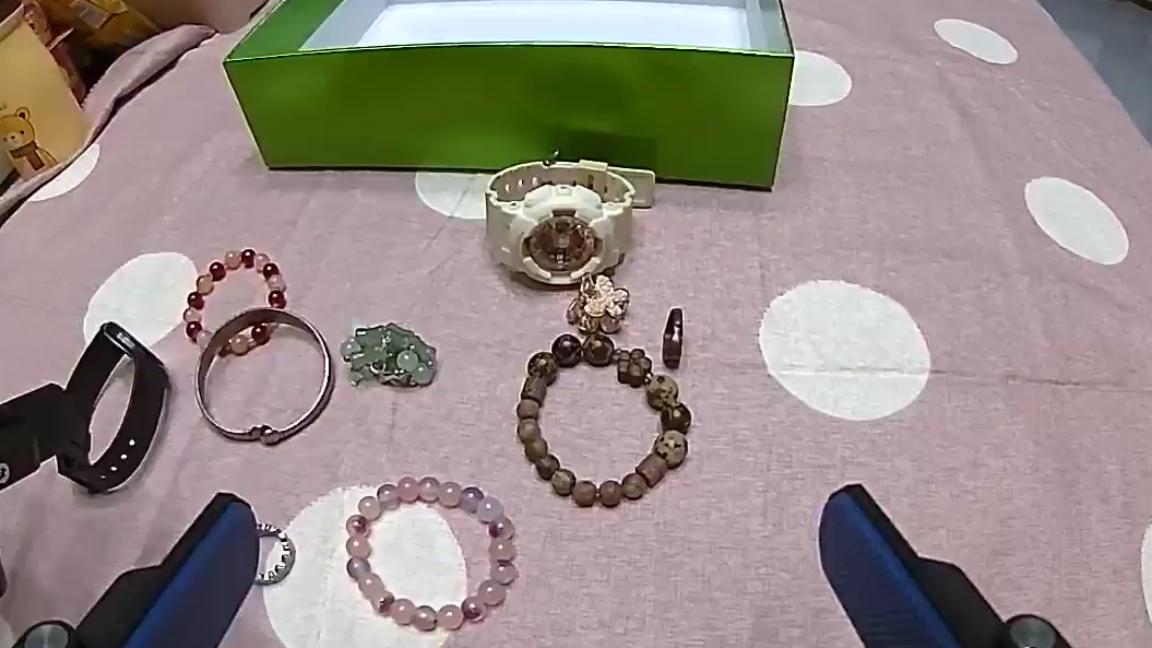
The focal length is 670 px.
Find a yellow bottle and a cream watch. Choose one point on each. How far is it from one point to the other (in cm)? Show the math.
Yellow bottle: at (26, 98), depth ≈ 35.4 cm
Cream watch: at (554, 218), depth ≈ 25.7 cm
Gap across the image ≈ 38.4 cm
Depth gap = 35.4 - 25.7 = 9.7 cm
Straight-line distance = √(gap across the image² + depth gap²) = √(38.4² + 9.7²) = 39.6 cm
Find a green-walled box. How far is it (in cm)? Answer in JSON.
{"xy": [463, 0], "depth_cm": 46.3}
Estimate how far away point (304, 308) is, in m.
0.286
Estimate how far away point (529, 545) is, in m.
0.210
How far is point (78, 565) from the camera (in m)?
0.207
